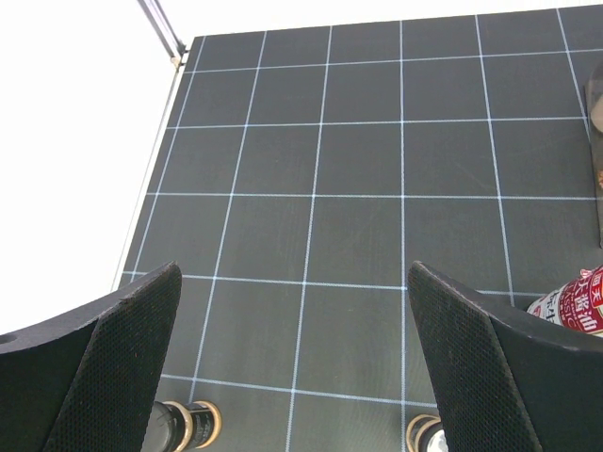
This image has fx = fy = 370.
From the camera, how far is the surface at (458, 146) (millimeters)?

Approximately 441 millimeters.

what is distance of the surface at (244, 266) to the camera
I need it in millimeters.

Looks like 420 millimeters.

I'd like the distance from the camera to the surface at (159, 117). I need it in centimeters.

The depth is 55.7 centimeters.

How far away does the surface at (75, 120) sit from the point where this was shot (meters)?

Roughly 0.429 meters.

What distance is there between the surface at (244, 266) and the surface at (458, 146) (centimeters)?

Estimated: 29.0 centimeters.

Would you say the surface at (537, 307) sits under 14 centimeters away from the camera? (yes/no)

no

